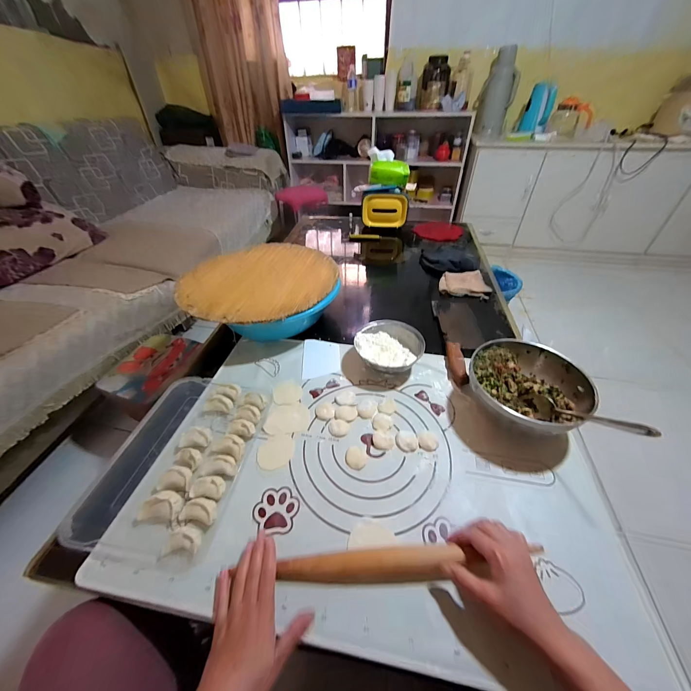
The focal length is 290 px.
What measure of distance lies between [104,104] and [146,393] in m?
2.138

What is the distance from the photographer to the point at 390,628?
341 mm

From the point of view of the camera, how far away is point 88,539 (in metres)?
0.416

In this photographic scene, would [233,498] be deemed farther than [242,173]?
No

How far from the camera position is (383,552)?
1.246 feet

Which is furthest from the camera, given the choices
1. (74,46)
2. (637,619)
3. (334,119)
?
(334,119)

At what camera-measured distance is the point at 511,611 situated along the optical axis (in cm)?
29.9

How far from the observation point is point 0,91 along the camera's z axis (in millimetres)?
1412

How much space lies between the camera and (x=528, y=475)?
18.73 inches

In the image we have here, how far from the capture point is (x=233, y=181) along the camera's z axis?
6.982 feet

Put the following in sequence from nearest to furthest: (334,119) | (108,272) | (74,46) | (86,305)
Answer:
(86,305), (108,272), (74,46), (334,119)

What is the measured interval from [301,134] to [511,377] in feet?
8.401

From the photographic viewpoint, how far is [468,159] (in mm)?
2368

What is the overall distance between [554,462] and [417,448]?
0.228 metres

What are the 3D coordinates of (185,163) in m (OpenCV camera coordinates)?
(-1.138, -1.297, 2.071)

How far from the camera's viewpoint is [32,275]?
3.613 ft

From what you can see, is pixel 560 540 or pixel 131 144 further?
pixel 131 144

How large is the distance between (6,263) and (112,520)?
1.228 m

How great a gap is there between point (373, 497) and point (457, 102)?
2795 mm

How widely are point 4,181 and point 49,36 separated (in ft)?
3.574

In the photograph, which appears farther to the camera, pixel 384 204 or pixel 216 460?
pixel 384 204

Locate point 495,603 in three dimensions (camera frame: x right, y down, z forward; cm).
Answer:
(15.8, 27.2, 30.7)

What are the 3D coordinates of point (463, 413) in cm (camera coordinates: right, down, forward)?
(23.0, 13.2, 56.7)
